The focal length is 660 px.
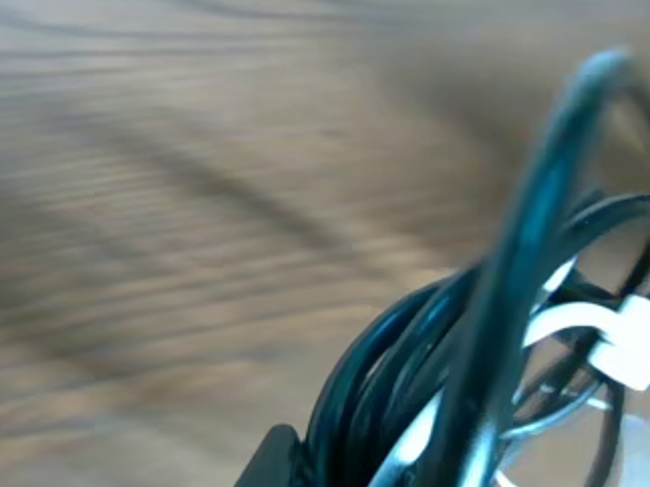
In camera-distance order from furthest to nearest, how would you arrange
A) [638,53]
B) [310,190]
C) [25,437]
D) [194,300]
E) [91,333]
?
[638,53], [310,190], [194,300], [91,333], [25,437]

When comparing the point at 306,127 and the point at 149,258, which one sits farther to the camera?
the point at 306,127

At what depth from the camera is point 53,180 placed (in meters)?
0.35

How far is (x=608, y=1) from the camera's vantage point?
592mm

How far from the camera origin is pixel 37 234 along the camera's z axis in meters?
0.33

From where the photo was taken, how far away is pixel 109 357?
319 millimetres

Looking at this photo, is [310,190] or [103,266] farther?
[310,190]

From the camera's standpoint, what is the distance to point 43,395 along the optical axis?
302 millimetres

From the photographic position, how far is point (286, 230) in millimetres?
379

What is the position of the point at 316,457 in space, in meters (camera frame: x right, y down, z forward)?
(-0.001, 0.029, 0.090)

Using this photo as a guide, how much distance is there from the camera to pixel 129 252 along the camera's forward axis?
344 mm

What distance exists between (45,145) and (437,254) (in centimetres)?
23.3

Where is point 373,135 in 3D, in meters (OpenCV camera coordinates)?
(0.032, -0.071, 0.429)

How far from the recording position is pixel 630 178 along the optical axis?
48.4 cm

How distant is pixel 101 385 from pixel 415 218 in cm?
20.8

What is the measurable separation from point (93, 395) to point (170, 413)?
3.6 centimetres

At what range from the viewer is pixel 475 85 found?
48.2 cm

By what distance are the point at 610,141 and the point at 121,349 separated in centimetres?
38.8

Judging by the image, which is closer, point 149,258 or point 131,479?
point 131,479

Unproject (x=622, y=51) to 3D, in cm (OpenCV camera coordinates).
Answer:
(26.3, -17.0, 56.4)

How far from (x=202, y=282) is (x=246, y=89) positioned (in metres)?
0.13

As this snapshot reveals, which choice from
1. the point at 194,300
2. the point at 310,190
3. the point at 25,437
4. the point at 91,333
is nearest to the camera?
the point at 25,437

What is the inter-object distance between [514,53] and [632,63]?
0.13 meters
